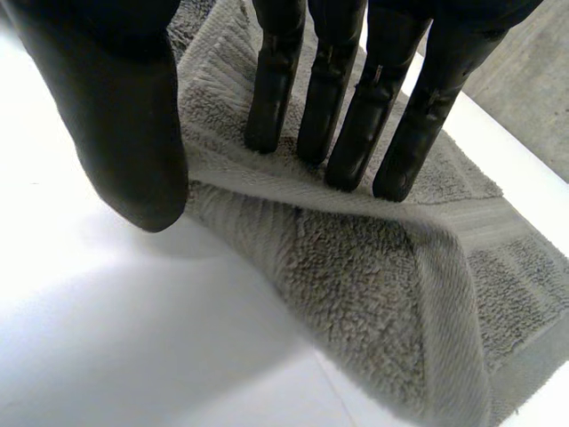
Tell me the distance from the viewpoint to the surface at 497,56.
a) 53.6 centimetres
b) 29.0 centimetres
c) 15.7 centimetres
a

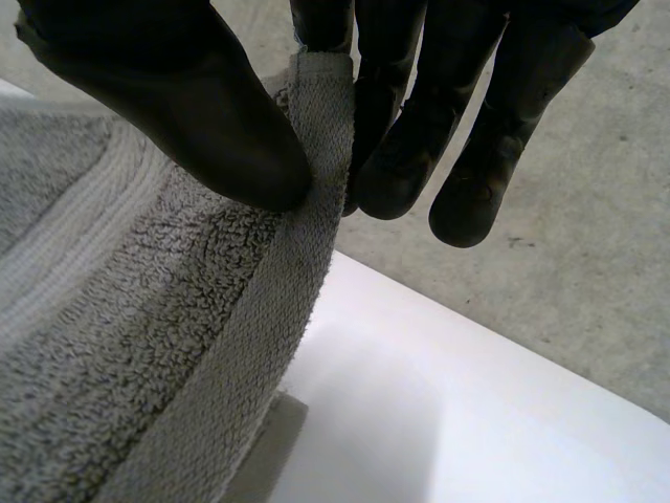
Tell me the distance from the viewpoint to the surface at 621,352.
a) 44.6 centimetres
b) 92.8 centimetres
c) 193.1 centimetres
a

